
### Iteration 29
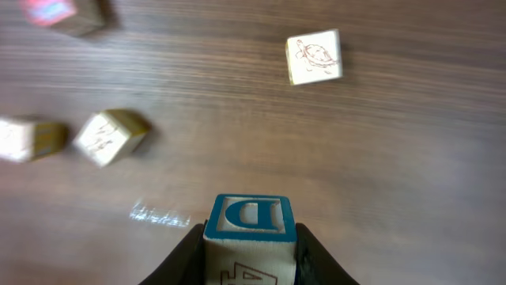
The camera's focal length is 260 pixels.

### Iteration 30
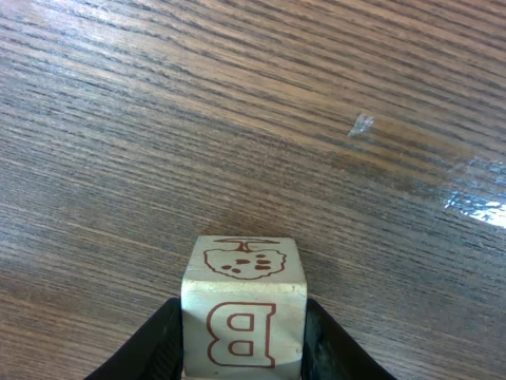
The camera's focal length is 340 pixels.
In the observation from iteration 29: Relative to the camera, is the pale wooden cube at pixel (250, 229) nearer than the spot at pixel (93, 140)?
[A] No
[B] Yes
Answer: B
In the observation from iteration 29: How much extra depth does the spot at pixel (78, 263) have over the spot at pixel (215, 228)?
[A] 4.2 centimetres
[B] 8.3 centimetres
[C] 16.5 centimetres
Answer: C

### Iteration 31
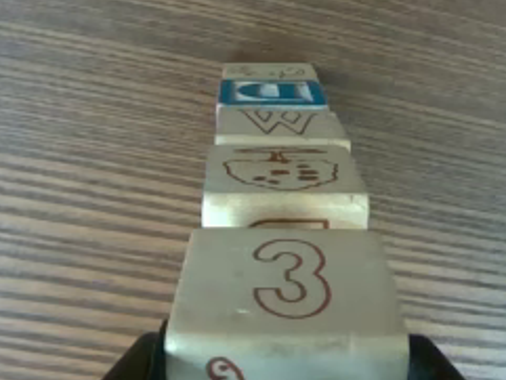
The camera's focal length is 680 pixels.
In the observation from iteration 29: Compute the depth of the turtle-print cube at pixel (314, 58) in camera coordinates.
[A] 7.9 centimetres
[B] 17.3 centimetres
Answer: B

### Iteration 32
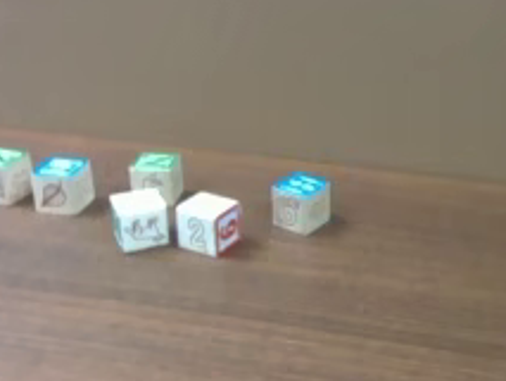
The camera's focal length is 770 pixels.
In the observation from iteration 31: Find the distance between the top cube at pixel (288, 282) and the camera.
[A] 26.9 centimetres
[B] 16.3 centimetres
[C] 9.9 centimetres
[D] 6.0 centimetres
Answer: C
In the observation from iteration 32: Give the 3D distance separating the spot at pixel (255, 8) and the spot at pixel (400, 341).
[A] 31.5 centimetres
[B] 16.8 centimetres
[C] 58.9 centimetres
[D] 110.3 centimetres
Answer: A
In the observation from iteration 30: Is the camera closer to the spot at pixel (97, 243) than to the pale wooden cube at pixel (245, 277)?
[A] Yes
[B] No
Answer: B
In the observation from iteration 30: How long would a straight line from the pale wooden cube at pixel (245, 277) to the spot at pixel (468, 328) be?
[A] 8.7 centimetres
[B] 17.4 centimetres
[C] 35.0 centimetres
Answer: A
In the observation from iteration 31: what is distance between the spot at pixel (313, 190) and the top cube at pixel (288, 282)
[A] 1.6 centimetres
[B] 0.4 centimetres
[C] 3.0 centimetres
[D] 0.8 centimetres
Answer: C
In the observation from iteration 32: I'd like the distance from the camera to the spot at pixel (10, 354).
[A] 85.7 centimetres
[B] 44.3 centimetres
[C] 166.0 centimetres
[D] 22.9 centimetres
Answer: B
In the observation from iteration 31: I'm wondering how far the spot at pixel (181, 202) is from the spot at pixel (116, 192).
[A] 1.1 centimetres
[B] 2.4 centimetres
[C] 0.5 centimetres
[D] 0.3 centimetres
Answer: B
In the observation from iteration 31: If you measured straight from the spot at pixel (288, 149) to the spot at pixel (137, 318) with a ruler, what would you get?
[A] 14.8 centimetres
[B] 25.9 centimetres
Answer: A
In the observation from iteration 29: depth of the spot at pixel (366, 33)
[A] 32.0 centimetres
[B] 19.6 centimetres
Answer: B
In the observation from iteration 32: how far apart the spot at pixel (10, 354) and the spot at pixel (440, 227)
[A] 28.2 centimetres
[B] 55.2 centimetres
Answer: A
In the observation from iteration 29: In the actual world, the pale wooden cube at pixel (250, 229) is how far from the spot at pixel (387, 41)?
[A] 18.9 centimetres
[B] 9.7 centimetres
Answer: A
